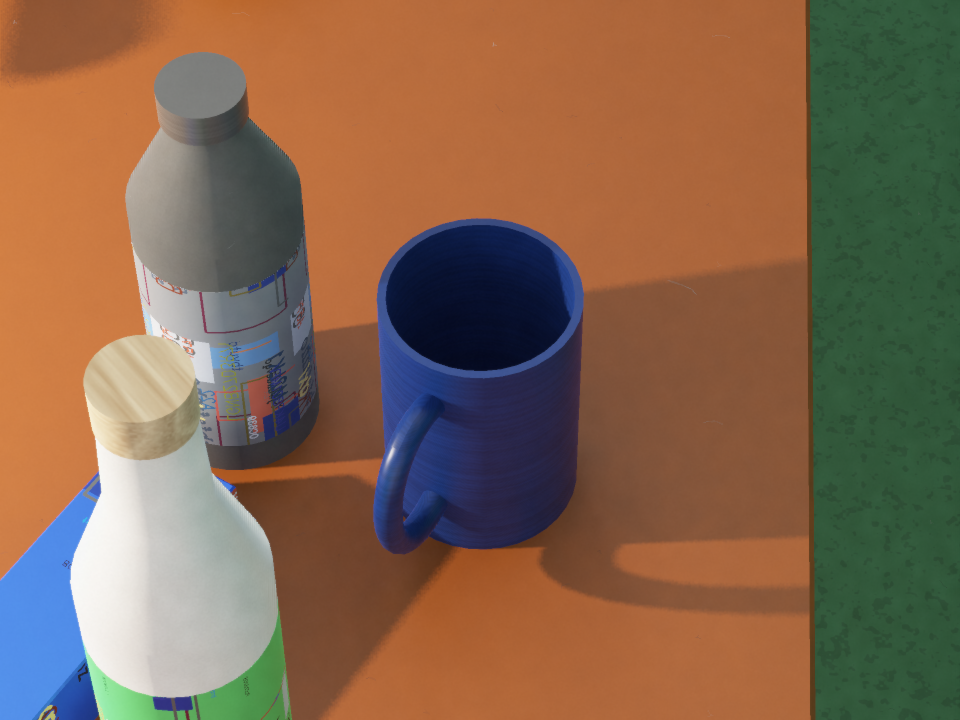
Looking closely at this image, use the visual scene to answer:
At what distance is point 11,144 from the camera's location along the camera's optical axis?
109.0 centimetres

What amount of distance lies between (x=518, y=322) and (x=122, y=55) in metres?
0.25

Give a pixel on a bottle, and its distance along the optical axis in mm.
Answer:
(226, 262), 897 mm

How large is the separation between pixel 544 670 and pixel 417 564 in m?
0.06

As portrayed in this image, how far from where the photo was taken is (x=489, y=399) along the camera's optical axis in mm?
897

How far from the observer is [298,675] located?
93.5cm

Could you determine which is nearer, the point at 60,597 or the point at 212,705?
the point at 212,705

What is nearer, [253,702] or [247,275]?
[253,702]

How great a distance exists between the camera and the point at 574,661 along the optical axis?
938 mm

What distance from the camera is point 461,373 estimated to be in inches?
35.00

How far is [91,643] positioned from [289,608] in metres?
0.17

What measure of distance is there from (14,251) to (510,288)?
219 millimetres

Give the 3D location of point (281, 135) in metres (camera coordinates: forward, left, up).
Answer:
(1.093, 0.081, 0.091)

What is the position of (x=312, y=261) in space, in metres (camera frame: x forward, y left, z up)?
(1.051, 0.066, 0.039)

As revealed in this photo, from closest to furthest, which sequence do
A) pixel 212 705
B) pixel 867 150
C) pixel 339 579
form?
1. pixel 212 705
2. pixel 339 579
3. pixel 867 150

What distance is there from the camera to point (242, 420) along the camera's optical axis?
38.02 inches

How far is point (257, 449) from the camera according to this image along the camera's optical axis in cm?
98.1

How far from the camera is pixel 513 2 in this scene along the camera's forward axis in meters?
1.14
